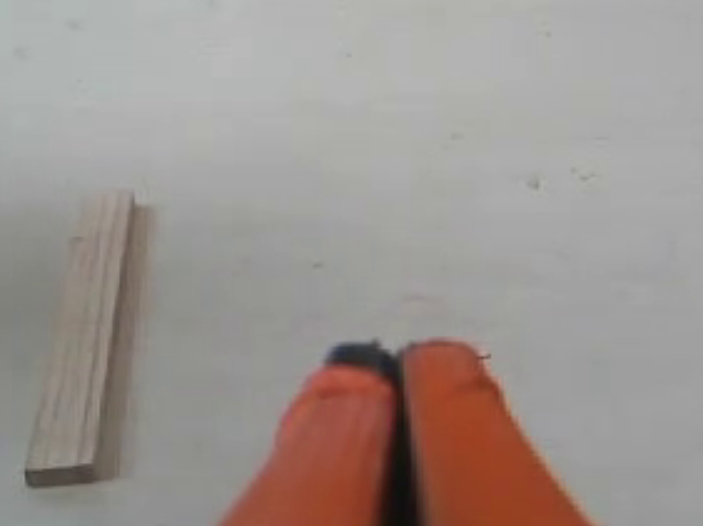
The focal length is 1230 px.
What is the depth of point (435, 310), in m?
0.370
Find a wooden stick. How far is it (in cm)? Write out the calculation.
Pixel: (88, 380)
Opposite edges: (58, 334), (126, 349)
Size in the image = √((126 - 58)² + (349 - 334)²) = 70 px
Actual size ≈ 2.0 cm
Distance = focal length · actual size / size in the image = 1230 · 2.0 / 70 = 35.1 cm
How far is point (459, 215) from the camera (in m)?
0.404
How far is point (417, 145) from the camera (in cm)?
43.5
